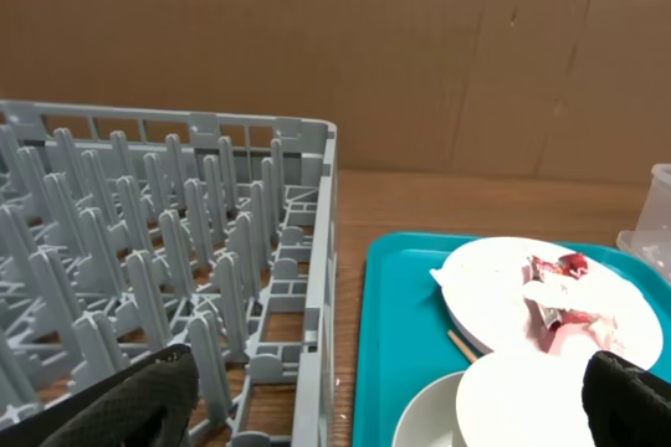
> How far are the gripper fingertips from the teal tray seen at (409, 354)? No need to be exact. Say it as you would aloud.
twenty-two centimetres
